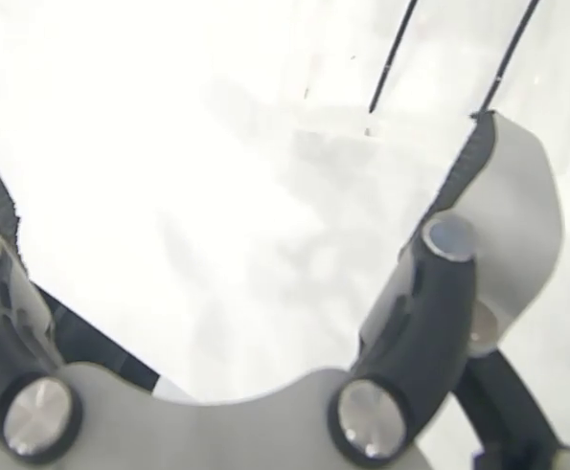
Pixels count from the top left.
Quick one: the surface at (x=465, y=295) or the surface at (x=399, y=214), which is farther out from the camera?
the surface at (x=399, y=214)

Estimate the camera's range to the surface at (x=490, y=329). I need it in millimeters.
90 millimetres

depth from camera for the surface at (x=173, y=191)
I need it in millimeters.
230 millimetres

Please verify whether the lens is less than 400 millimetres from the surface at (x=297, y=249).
yes

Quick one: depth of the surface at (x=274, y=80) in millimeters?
190 millimetres

